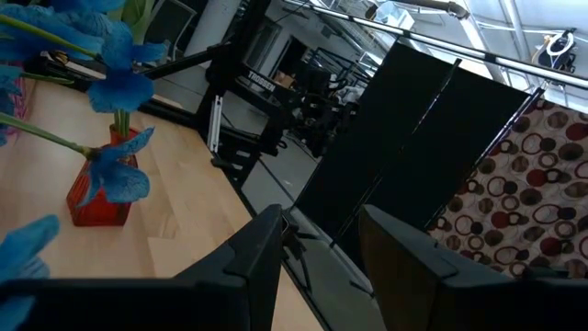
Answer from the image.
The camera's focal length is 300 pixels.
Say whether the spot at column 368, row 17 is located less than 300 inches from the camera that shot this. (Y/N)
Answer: Y
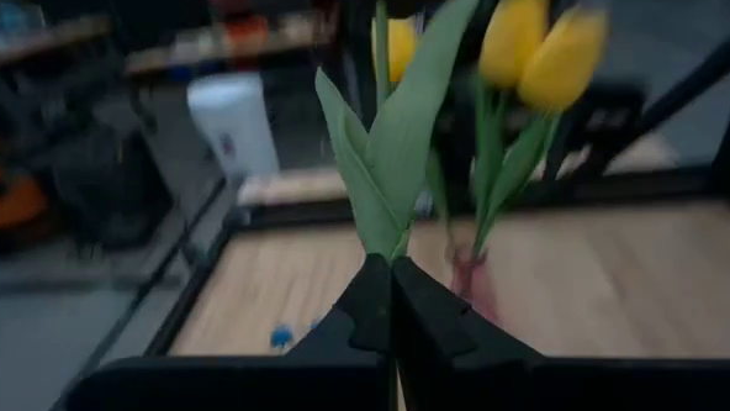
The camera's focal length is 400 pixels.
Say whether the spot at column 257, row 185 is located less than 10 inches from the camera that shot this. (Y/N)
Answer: N
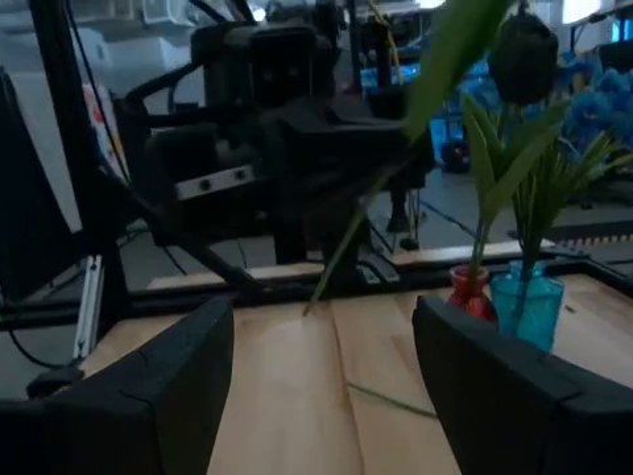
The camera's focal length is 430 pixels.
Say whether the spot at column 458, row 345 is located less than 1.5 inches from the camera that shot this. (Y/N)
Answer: N
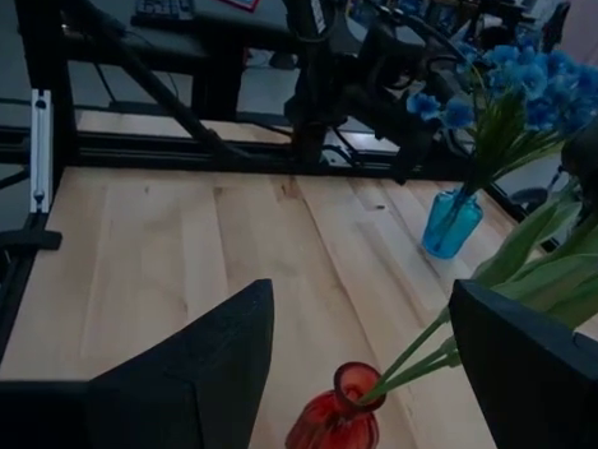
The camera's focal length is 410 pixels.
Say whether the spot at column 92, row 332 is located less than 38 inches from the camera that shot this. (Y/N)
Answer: Y
